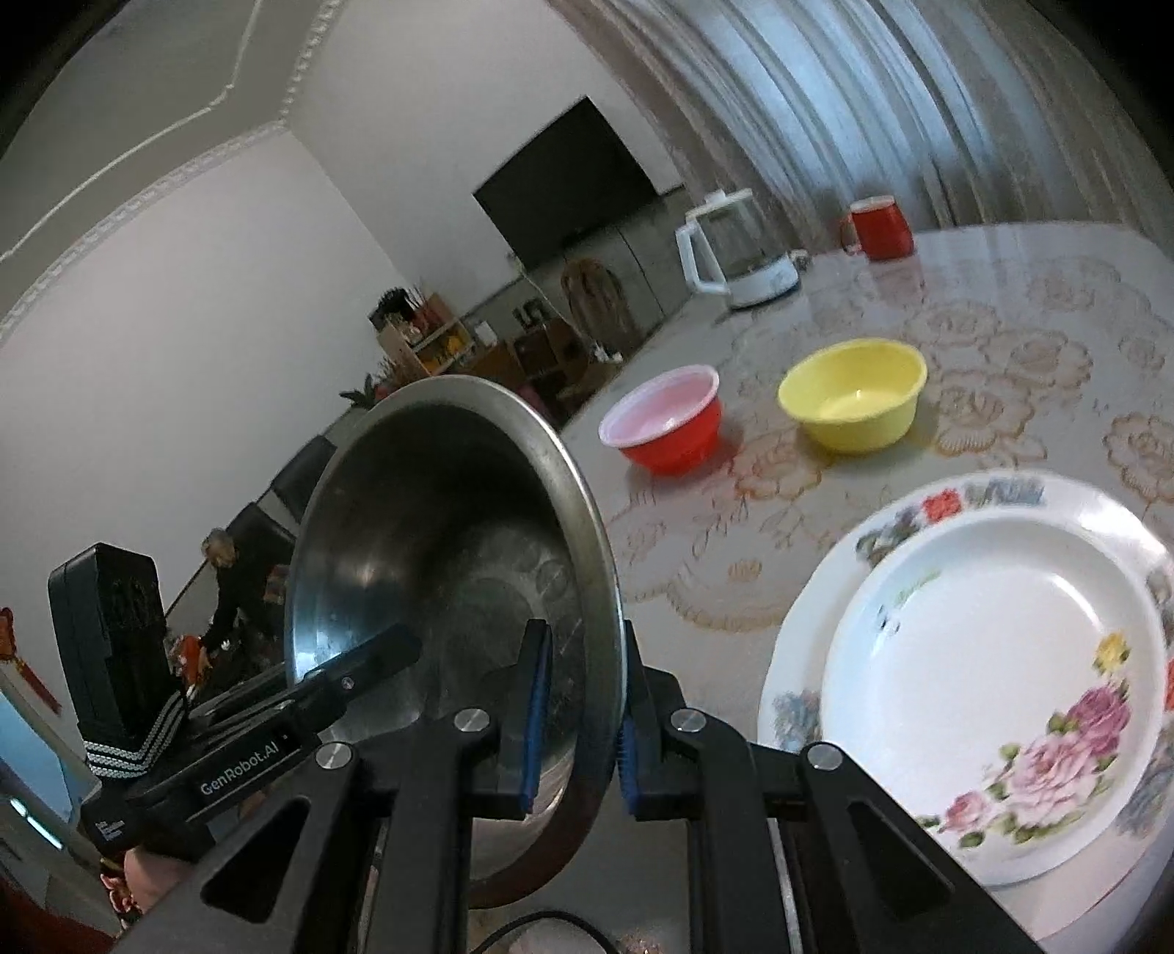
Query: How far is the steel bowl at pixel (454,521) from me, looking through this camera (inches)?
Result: 7.0 in
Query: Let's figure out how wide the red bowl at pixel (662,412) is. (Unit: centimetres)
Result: 8.8 cm
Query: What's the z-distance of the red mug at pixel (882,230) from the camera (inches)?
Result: 17.2 in
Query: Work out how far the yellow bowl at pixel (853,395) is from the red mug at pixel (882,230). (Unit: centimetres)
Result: 40.0 cm
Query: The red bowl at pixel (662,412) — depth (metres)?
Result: 0.419 m
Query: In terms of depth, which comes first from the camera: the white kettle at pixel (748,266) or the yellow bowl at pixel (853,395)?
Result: the yellow bowl
